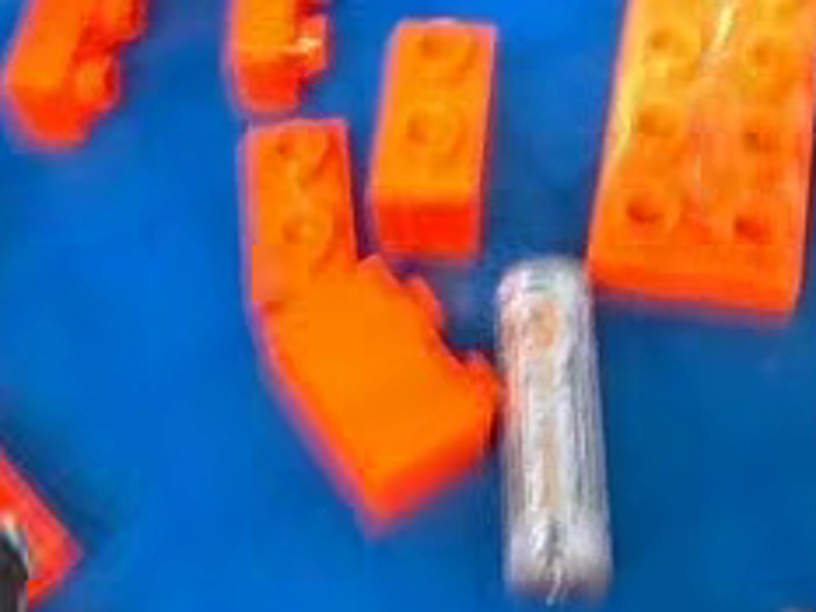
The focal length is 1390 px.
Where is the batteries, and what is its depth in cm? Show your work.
Position in the image: (555, 424)
Edge pixels: (551, 256), (557, 599)
Apparent span = √((557 − 551)² + (599 − 256)²) = 343 px
Physical span ≈ 5.0 cm
Depth = focal length × physical span ÷ apparent span = 1390 × 5.0 ÷ 343 = 20.3 cm
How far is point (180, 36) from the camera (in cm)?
23.4
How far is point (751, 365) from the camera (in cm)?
20.5
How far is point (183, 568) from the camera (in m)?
0.19
